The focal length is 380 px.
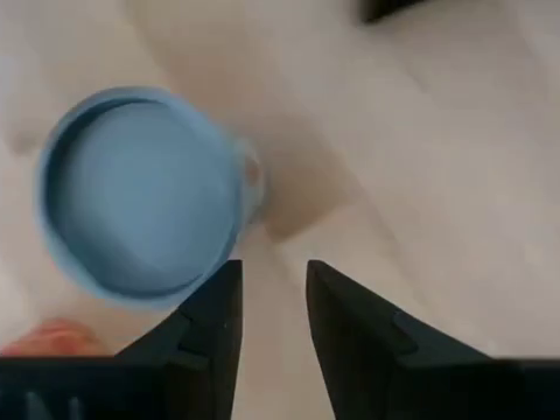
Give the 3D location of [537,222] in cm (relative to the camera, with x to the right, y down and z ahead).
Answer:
(11.4, 0.5, 17.8)

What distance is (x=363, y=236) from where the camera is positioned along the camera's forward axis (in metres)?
0.185

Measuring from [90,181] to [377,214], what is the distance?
0.127m

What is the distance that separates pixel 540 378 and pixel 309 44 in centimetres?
16.7

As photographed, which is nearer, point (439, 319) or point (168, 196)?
point (168, 196)

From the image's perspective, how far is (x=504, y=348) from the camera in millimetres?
186

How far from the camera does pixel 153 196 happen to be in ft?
0.350

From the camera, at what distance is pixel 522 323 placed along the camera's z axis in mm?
184

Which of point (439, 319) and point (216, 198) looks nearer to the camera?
point (216, 198)

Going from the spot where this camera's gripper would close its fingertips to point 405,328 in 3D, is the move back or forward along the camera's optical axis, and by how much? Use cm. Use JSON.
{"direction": "back", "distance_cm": 4.3}

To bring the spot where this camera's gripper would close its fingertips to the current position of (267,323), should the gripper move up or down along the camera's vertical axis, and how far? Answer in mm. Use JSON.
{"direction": "down", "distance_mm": 39}

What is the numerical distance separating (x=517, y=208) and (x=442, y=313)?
0.190 ft

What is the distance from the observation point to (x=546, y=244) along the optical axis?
17.9 centimetres

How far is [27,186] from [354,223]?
0.175 meters

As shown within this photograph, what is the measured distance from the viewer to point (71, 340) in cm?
19.0

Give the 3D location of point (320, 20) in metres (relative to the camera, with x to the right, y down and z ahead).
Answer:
(0.018, -0.086, 0.174)

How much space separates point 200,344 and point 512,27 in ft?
0.608

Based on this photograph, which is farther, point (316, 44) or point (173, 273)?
point (316, 44)

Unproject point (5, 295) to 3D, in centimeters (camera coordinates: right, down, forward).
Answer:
(-15.9, 5.0, 20.5)

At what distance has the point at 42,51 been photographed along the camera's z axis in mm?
186

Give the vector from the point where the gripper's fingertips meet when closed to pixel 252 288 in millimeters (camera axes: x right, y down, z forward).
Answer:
(-14, 21, 83)

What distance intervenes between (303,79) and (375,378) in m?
0.143

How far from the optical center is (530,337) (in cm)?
18.5

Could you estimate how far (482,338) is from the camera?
0.613 feet

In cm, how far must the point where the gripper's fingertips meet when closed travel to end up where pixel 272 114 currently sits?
9.6
